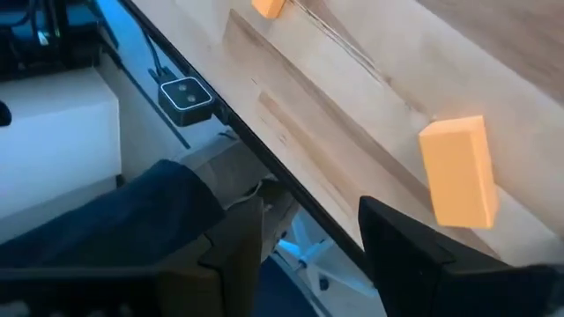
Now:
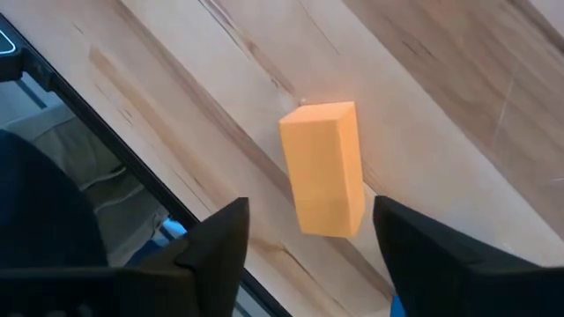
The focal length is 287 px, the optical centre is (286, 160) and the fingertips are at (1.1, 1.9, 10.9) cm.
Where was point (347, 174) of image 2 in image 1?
[482, 174]
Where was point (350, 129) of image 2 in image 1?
[480, 138]
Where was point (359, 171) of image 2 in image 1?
[490, 174]
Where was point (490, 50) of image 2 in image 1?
out of view
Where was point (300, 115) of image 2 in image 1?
[437, 129]
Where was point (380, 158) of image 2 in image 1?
[511, 162]
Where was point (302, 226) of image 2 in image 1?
[438, 221]
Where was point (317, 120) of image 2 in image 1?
[453, 131]
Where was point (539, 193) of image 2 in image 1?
out of view
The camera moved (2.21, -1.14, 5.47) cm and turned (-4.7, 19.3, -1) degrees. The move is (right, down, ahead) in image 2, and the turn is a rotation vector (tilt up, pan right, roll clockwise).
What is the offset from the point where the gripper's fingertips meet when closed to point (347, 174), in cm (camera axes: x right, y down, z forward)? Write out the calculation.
Match in image 1: (482, 174)
Lens distortion: small
Corrected for the turn = (482, 174) rotated by (4.7, -19.3, 1) degrees = (363, 152)
Parallax in y = 152 - 174 = -22 px
Pixels from centre = 152 - 160 = -8 px
Depth = (focal length * move down - pixels from centre * move ahead) / parallax = (287 * (-1.14) - (-8) * 5.47) / (-22) = (-327.18 - (-43.76)) / (-22) = -283.42 / (-22) = 12.9 cm
Right of the camera = (x - centre x) * depth / focal length = (347 - 286) * 12.9 / 287 = 2.7 cm
Down from the camera = (y - centre y) * depth / focal length = (174 - 160) * 12.9 / 287 = 0.6 cm
Offset = (right, down, depth) - fingertips = (2.7, 0.6, 12.9) - (1.1, 1.9, 10.9) = (1.6, -1.3, 2.0) cm
Is that point where the fingertips would close? no
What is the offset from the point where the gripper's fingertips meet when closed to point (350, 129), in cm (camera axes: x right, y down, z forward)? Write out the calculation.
Match in image 1: (480, 138)
Lens distortion: small, but there's too little parallax to triangulate reliably
Depth by eye ≈ 13.5 cm
Right of the camera = (x - centre x) * depth / focal length = (350 - 286) * 13.5 / 287 = 3.0 cm
Down from the camera = (y - centre y) * depth / focal length = (129 - 160) * 13.5 / 287 = -1.5 cm
Offset = (right, down, depth) - fingertips = (3.0, -1.5, 13.5) - (1.1, 1.9, 10.9) = (1.9, -3.4, 2.6) cm
Is that point where the fingertips would close? no
